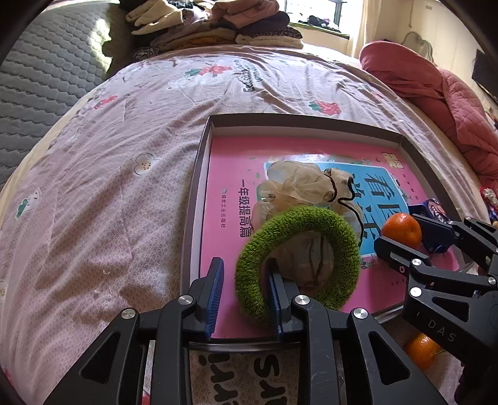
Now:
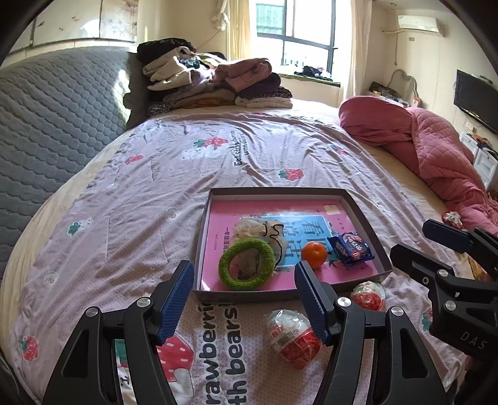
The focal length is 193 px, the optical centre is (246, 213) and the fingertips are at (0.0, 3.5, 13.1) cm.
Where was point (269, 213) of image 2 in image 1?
[312, 157]
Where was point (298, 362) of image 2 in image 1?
out of view
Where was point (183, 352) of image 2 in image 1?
out of view
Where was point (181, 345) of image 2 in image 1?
out of view
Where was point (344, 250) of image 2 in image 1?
[436, 231]
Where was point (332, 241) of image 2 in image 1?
[414, 212]
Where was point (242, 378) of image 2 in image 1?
out of view
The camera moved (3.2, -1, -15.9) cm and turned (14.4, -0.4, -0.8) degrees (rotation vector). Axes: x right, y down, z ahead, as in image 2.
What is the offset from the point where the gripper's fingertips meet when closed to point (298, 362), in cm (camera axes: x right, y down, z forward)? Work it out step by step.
In image 1: out of view, so can't triangulate
Depth by eye ~ 15.2 cm
Right of the camera ~ 5.5 cm
Down from the camera ~ 15.5 cm
From the fingertips = (right, down, depth) - fingertips = (5.5, 15.5, 15.2) - (0.0, 3.5, 13.1) = (5.5, 12.0, 2.1) cm
Between the fingers? no
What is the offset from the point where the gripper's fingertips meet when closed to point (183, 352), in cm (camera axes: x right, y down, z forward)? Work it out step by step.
In image 1: out of view, so can't triangulate
Depth by eye ~ 17.5 cm
Right of the camera ~ -7.4 cm
Down from the camera ~ 16.4 cm
From the fingertips = (right, down, depth) - fingertips = (-7.4, 16.4, 17.5) - (0.0, 3.5, 13.1) = (-7.4, 12.9, 4.4) cm
Between the fingers? no
